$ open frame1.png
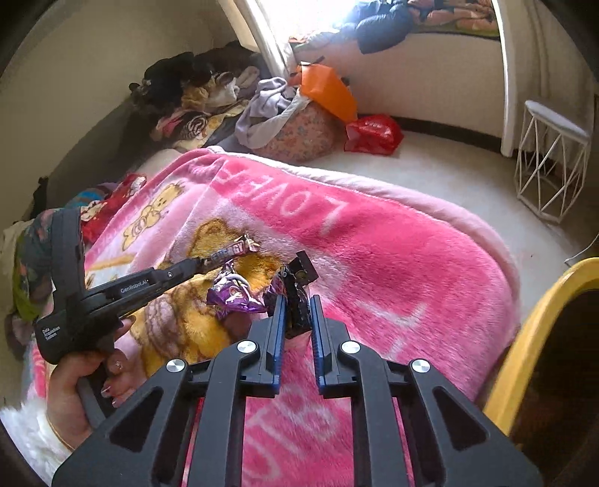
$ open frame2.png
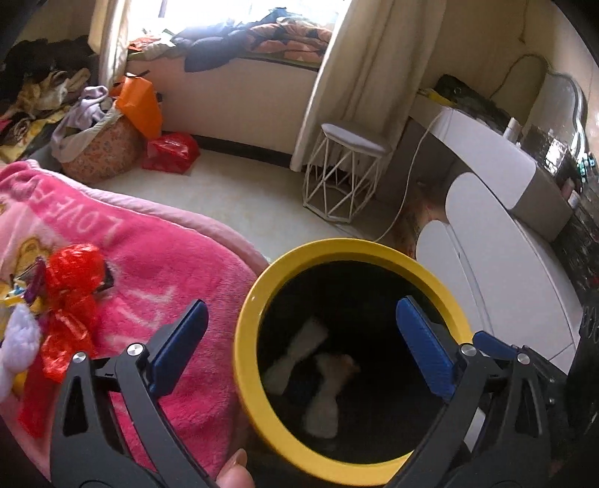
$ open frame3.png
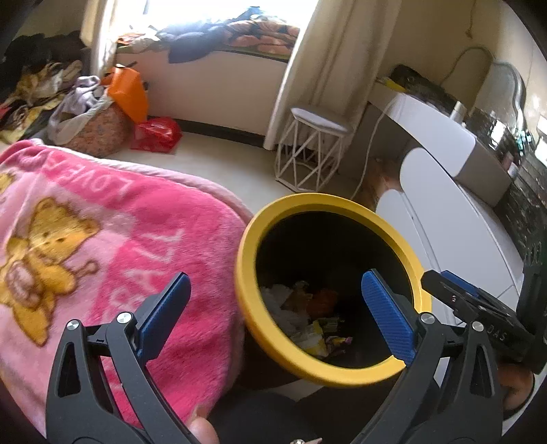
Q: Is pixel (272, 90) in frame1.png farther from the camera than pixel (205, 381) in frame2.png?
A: Yes
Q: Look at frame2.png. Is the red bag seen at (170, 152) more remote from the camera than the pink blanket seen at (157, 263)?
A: Yes
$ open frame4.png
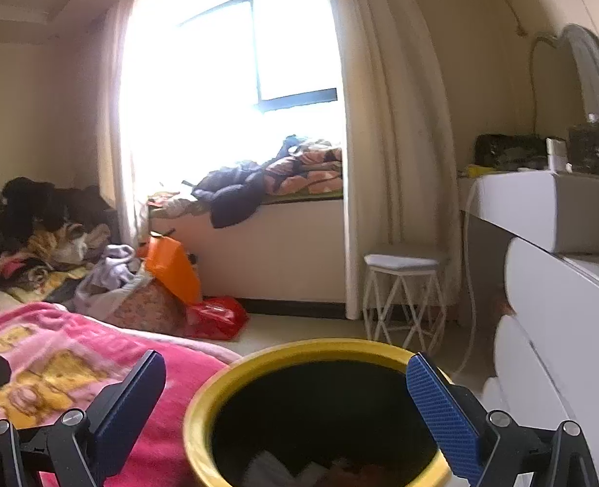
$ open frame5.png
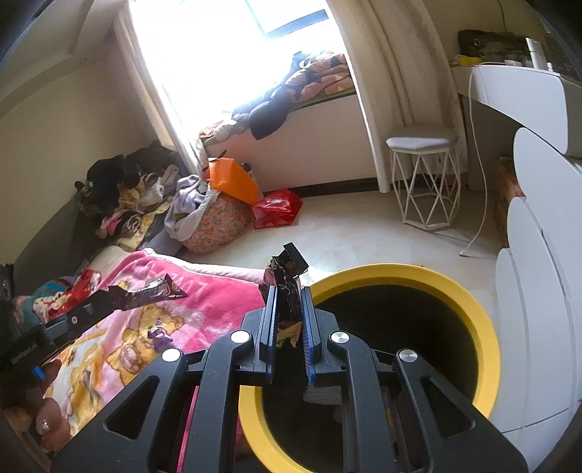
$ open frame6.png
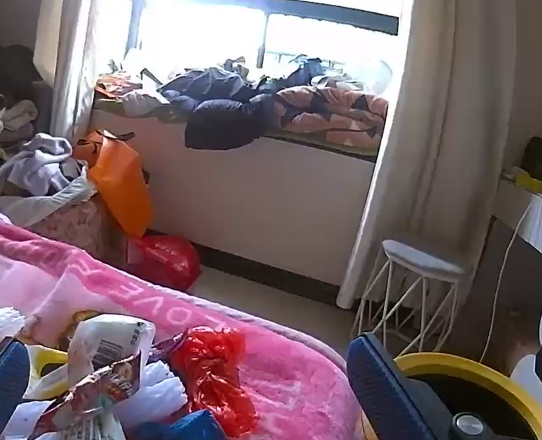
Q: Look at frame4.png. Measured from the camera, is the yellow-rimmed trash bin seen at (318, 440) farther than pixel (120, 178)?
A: No
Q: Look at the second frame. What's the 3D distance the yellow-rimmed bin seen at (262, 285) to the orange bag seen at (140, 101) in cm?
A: 136.5 cm
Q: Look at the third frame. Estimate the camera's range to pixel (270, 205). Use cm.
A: 27.2 cm
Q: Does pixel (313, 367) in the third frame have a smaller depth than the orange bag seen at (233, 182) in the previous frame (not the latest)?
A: Yes
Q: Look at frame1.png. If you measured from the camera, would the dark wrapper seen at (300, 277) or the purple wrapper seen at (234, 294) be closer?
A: The dark wrapper
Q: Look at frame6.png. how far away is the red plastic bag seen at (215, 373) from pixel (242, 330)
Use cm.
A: 14.1 cm
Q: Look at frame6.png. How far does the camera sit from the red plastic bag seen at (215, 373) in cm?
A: 33.6 cm
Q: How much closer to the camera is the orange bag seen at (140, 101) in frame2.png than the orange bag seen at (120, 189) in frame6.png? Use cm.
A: 60.3 cm
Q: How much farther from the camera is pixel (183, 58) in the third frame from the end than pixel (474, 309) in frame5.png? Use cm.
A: 218.5 cm
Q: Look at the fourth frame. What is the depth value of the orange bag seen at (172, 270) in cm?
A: 153.4 cm
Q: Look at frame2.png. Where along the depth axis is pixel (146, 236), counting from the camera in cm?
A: 23.0 cm
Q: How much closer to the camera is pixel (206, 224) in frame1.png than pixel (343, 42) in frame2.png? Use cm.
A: 44.1 cm
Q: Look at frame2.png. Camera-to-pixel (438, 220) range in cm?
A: 65.6 cm
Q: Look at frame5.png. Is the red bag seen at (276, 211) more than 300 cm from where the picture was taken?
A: No
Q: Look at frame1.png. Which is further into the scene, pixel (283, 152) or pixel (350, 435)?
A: Pixel (283, 152)
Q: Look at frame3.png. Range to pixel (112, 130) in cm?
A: 96.7 cm
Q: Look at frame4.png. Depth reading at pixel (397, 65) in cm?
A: 114.7 cm
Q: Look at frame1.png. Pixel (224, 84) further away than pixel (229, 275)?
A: Yes
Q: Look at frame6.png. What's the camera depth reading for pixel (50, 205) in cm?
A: 128.2 cm
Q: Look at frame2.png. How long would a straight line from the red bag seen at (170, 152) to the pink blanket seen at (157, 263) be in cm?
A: 119.5 cm
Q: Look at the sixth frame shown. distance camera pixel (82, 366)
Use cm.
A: 23.8 cm
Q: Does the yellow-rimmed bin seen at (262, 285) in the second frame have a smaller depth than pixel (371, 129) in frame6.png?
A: Yes
